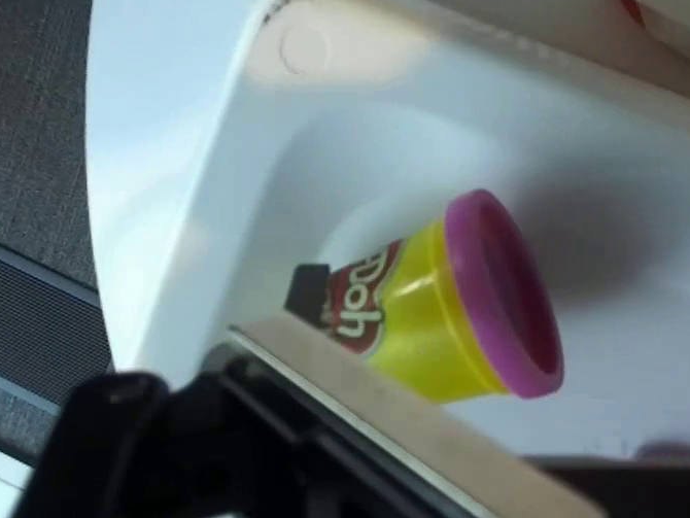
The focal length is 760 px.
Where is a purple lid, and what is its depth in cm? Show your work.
Position in the image: (495, 295)
Edge pixels: (463, 194), (543, 394)
Apparent span = √((543 − 463)² + (394 − 194)²) = 215 px
Real span ≈ 4.7 cm
Depth = focal length × real span ÷ apparent span = 760 × 4.7 ÷ 215 = 16.6 cm
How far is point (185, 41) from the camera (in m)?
0.367
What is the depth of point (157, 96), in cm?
37.4
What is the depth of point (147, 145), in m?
0.379
